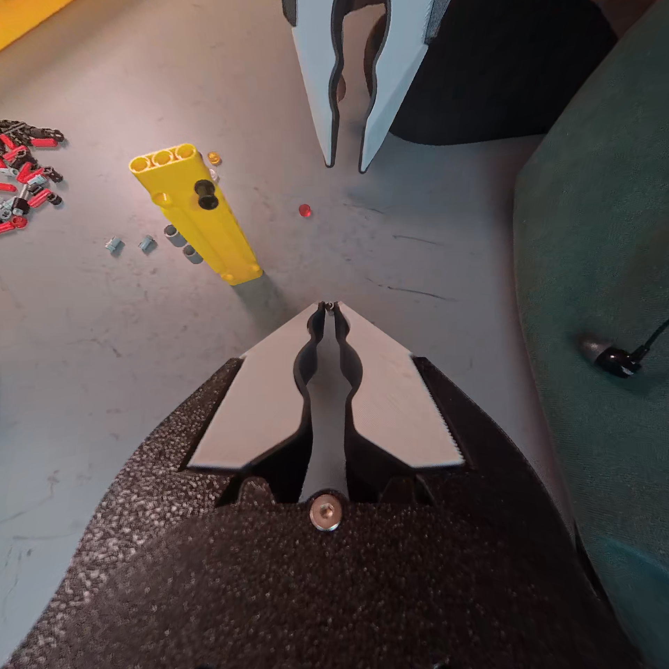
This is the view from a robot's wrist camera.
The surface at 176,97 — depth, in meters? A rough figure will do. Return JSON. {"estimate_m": 0.22}
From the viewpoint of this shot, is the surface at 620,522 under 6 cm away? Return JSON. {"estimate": false}
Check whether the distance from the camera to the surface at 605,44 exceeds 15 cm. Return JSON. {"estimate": true}
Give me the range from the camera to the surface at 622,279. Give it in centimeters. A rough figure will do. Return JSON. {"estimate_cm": 12}
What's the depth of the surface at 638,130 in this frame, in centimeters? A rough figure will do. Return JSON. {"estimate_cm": 12}
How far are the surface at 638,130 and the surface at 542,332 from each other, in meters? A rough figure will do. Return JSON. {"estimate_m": 0.09}
